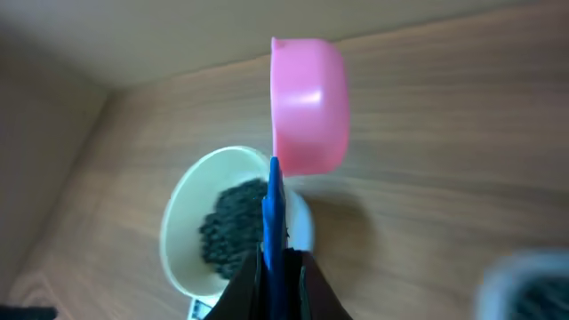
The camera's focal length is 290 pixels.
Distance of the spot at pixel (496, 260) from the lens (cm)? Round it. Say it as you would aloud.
twenty-five centimetres
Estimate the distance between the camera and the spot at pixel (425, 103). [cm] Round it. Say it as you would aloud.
thirty-five centimetres
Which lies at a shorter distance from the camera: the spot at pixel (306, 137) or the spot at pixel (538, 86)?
the spot at pixel (306, 137)
